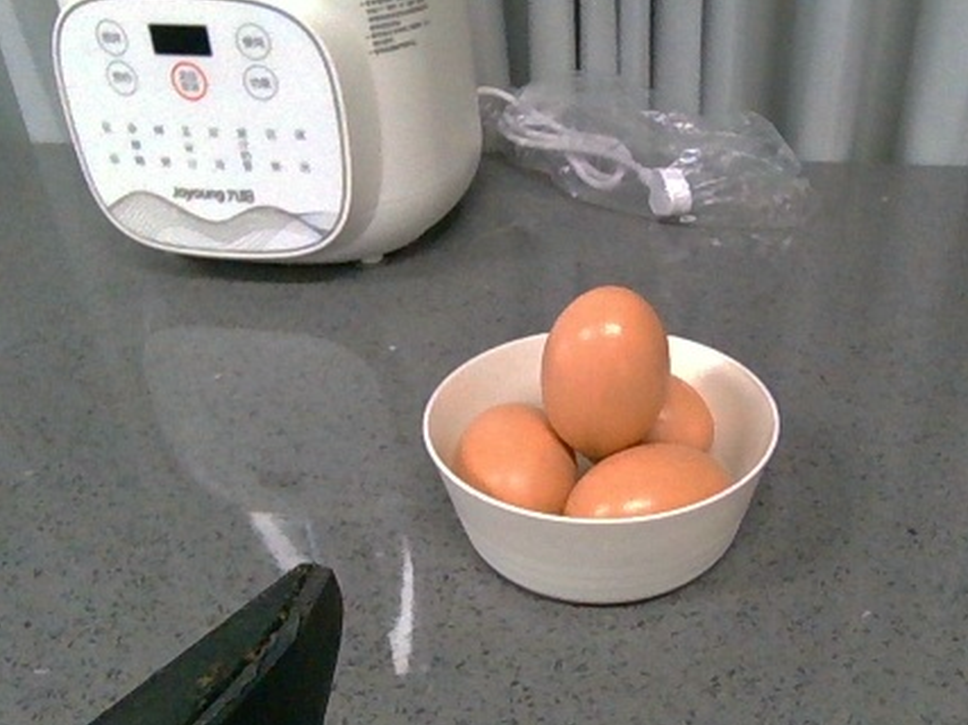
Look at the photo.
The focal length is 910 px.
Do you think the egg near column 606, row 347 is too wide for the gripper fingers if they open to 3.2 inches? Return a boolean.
False
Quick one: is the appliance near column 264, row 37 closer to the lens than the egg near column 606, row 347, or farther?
Farther
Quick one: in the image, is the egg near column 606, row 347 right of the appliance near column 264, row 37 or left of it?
Right
